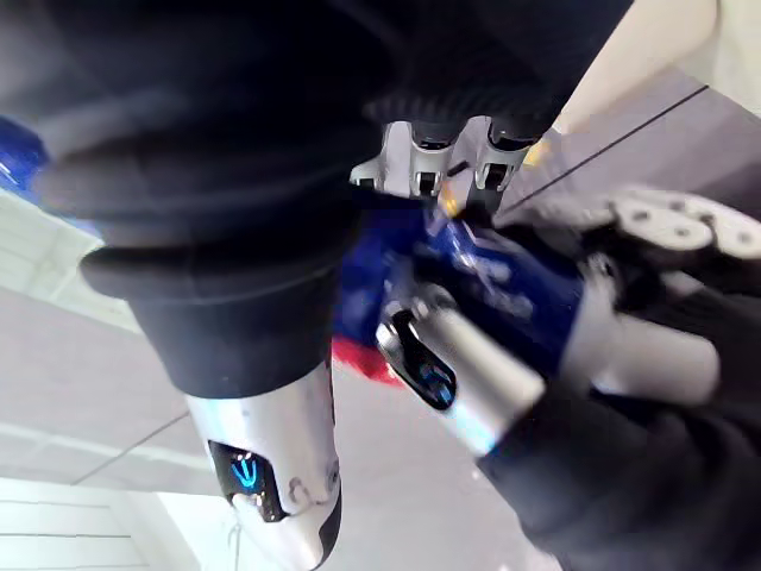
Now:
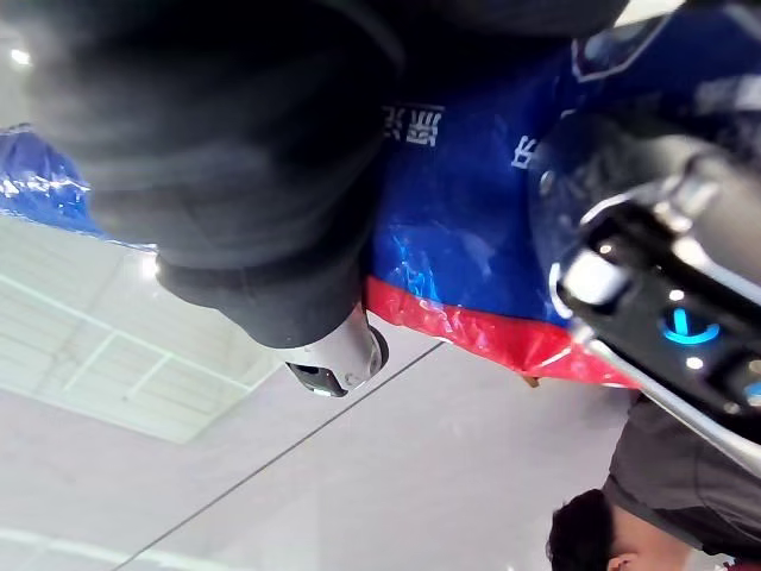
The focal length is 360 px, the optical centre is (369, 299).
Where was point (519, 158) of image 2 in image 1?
moved
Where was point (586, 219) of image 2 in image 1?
moved
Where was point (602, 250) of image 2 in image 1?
moved
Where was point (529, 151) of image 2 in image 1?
moved
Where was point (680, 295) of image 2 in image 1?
moved
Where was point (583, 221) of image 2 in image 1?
moved
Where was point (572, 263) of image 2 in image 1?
moved
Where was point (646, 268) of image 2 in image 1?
on the gripper
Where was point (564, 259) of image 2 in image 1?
on the gripper
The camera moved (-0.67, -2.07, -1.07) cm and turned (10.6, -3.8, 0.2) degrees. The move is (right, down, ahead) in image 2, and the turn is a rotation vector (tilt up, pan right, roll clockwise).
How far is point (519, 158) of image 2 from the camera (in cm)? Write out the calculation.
Same point in image 1: it moved, so can't triangulate
Depth ≈ 6.3 cm
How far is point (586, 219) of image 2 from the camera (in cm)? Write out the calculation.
Same point in image 1: it moved, so can't triangulate
Depth ≈ 4.7 cm
